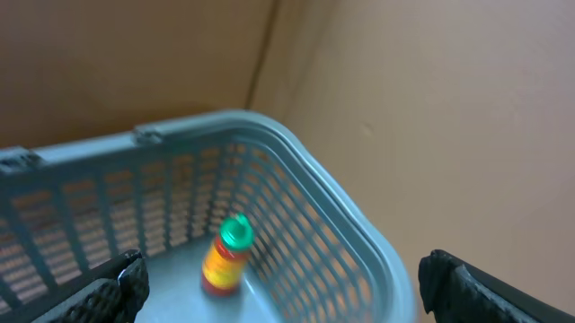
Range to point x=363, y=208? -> around 57.5 centimetres
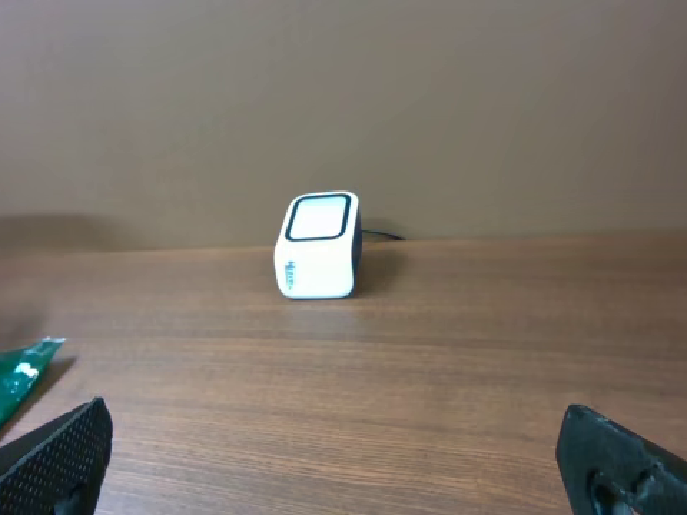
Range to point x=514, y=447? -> around 31.3 centimetres
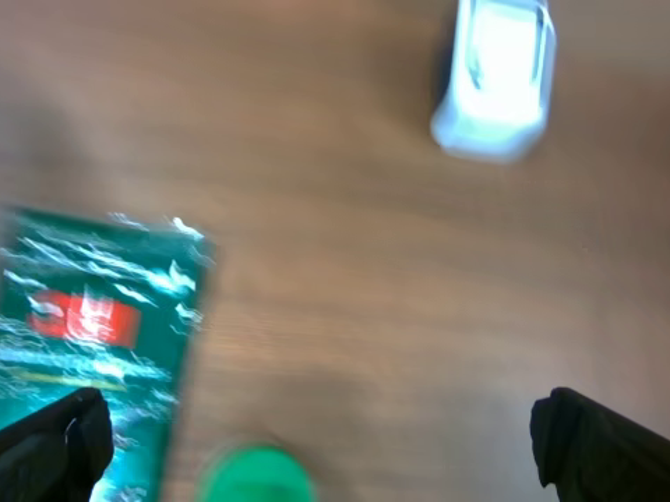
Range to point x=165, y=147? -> around 38.5 centimetres
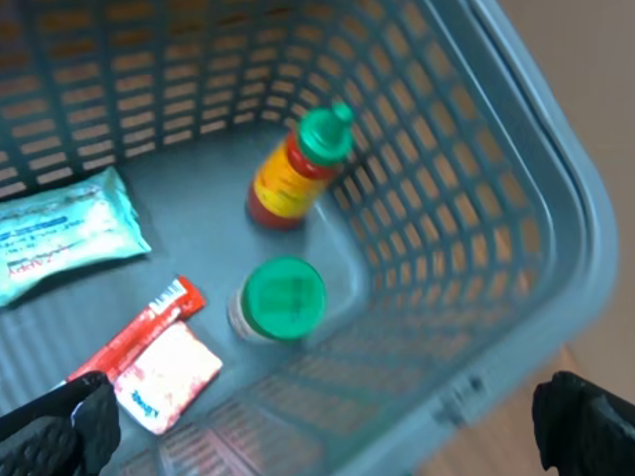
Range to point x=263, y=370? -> around 40.8 centimetres
